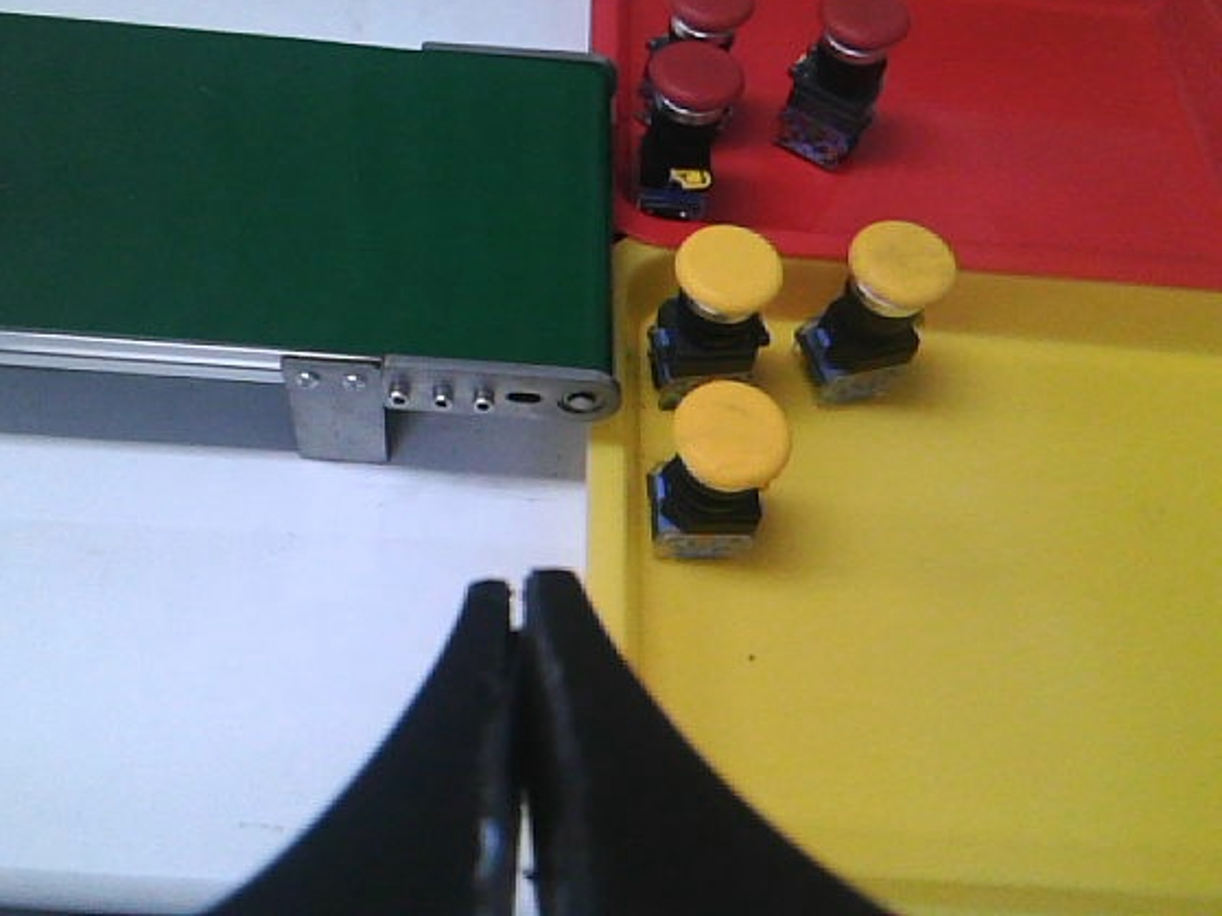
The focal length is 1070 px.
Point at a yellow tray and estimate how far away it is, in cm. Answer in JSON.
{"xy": [952, 674], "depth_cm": 37.7}
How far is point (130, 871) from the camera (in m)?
0.332
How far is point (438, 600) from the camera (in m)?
0.385
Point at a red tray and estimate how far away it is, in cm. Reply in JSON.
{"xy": [1043, 130], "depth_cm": 53.0}
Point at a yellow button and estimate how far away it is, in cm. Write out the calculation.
Position in the image: (729, 425)
Edges: (674, 436), (790, 436)
Apparent span = 790 - 674 = 116 px
True span ~ 3.6 cm
Depth = focal length * true span / apparent span = 1070 * 3.6 / 116 = 33.2 cm
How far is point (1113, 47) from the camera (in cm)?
56.8
